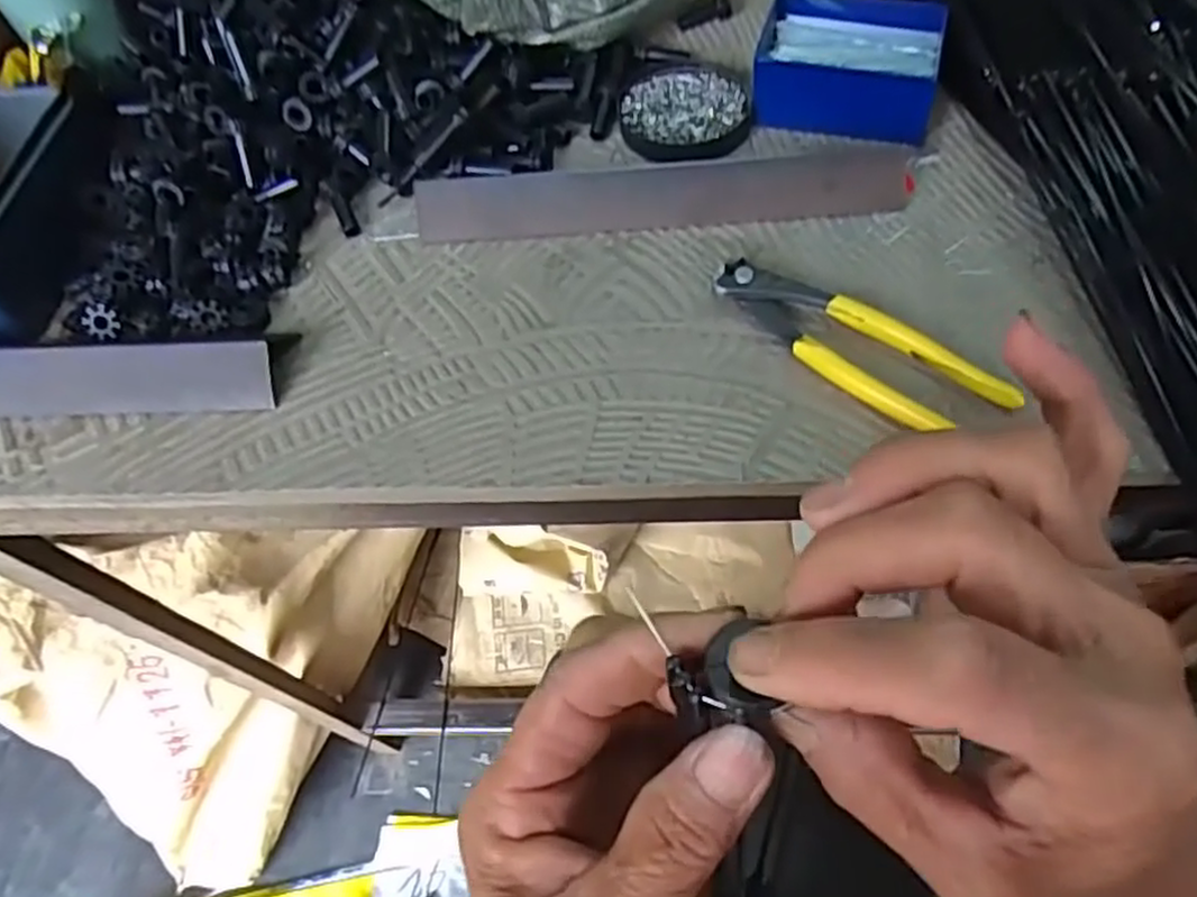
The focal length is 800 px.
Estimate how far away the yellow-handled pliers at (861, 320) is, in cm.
40.7
